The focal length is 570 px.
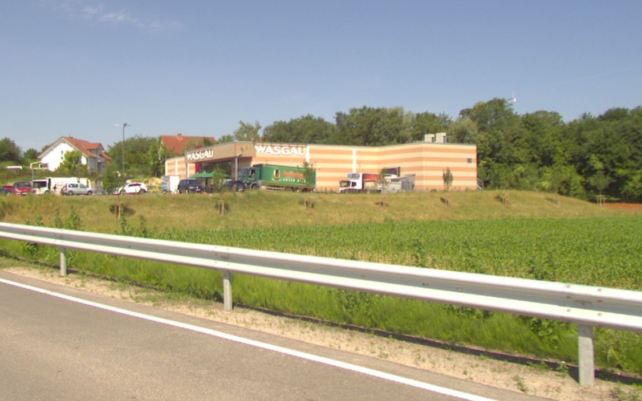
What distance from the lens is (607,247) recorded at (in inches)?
1323

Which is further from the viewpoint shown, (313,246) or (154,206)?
(154,206)

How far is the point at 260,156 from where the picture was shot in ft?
247

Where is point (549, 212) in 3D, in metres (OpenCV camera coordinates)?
(28.62, 1.30, 78.13)

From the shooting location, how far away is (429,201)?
71760 mm

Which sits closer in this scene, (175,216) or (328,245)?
(328,245)

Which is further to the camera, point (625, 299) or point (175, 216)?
point (175, 216)

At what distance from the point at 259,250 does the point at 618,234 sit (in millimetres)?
26770

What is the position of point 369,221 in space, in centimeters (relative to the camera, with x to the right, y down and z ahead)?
(473, 209, 5959)

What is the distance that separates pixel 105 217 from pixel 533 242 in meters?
33.3

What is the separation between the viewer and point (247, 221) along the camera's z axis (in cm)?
5381

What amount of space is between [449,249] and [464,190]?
173 feet

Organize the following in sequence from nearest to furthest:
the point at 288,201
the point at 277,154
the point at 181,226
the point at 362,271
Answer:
the point at 362,271, the point at 181,226, the point at 288,201, the point at 277,154

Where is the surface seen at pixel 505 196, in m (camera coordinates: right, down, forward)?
(23.89, -0.57, 79.87)

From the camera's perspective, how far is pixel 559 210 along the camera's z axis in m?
80.3

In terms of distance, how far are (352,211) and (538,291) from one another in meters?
41.9

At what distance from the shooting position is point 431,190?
80.1 meters

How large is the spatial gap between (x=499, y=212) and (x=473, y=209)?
371 cm

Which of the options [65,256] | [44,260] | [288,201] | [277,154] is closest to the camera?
[65,256]

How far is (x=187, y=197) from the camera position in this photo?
55323 mm

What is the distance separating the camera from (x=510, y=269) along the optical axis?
87.9 ft

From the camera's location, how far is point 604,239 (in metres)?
39.6

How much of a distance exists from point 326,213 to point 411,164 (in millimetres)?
24350
